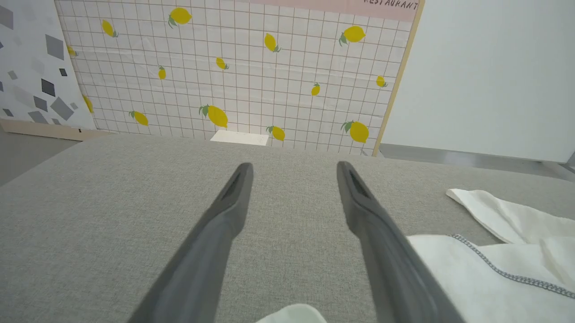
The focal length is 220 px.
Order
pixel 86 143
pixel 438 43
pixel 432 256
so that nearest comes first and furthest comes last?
1. pixel 432 256
2. pixel 86 143
3. pixel 438 43

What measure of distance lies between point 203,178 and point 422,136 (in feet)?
3.740

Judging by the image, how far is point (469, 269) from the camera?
20.7 centimetres

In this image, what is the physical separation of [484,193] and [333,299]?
30.1 cm

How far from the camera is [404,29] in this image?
73.0 cm

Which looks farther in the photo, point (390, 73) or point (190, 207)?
point (390, 73)

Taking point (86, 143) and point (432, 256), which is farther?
point (86, 143)

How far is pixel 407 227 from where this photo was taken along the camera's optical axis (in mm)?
260

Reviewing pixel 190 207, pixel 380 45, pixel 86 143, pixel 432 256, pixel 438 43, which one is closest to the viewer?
pixel 432 256

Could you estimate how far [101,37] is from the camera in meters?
0.793

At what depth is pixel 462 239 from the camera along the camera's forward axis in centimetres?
23.9

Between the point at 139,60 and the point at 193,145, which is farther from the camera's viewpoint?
the point at 139,60

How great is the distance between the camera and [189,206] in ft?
0.864

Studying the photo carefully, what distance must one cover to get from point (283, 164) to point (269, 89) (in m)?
0.566

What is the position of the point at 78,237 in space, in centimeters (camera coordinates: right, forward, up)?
(-21.0, 21.6, -8.6)

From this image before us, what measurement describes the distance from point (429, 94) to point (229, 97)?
893mm

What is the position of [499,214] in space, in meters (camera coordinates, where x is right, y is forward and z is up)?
(0.298, 0.294, -0.086)

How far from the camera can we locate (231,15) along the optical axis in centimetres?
74.4

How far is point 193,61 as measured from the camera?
0.825 m

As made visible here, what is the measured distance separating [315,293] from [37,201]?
0.345 meters

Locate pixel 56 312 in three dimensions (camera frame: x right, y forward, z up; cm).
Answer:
(-17.7, 15.8, -12.4)

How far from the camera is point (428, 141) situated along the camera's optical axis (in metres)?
1.118

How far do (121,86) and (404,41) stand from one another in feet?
3.591
